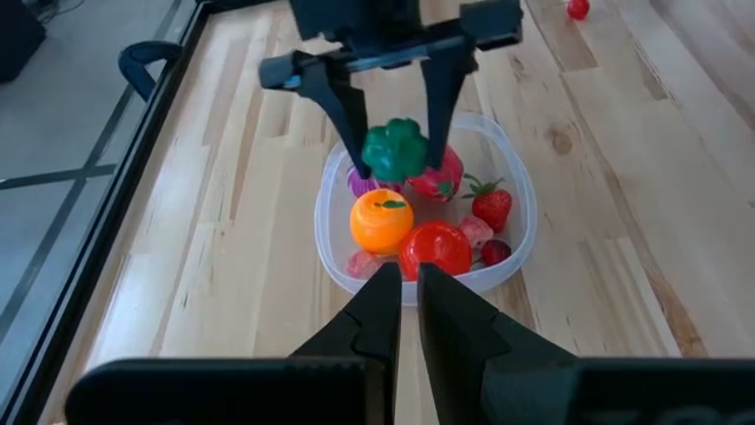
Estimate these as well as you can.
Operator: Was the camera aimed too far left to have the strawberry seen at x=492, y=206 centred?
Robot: yes
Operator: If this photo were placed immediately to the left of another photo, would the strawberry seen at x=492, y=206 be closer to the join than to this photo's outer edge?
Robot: yes
